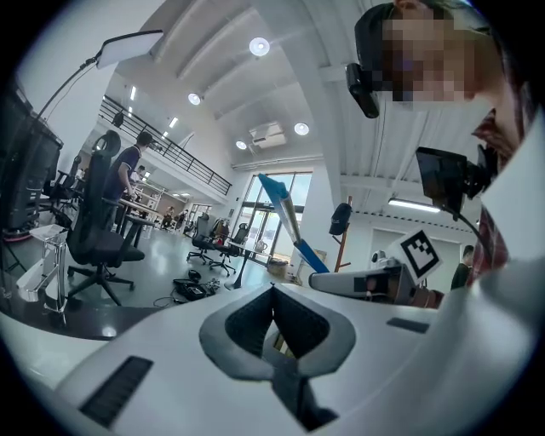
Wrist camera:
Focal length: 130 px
i need the depth for the spot at (374,224) 3.40 meters
Check whether the distance from the camera to the spot at (234,208) exceeds 3 meters. yes
Give an estimate of the distance between the spot at (276,232) and the spot at (374,224). 3.57 meters
The spot at (234,147) — depth? 6.65 meters
